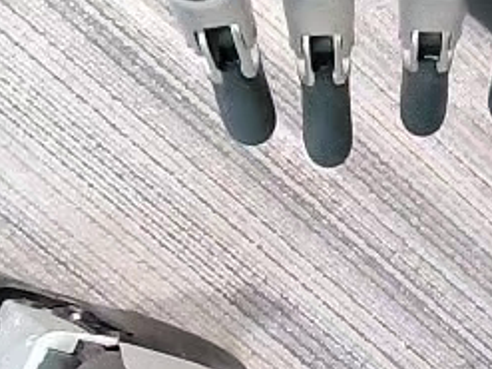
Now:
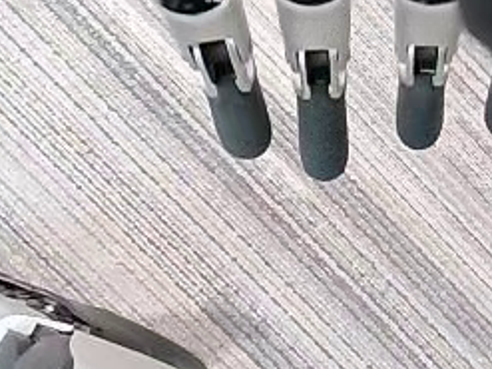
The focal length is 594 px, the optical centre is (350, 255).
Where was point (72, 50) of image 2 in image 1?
[68, 39]
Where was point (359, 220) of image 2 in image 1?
[384, 194]
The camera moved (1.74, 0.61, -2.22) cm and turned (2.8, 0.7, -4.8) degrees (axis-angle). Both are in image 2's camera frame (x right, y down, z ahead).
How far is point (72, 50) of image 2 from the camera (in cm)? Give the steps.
In image 1: (68, 39)
Lens distortion: small
Corrected for the turn = (68, 39) rotated by (-2.8, -0.7, 4.8) degrees = (82, 47)
Disparity in x = 82 - 72 = 10 px
Pixels from centre = 82 - 350 = -268 px
Depth = (focal length * move right - pixels from centre * move ahead) / disparity = (594 * 1.74 - (-268) * (-2.22)) / 10 = (1033.56 - 594.96) / 10 = 438.6 / 10 = 43.9 cm
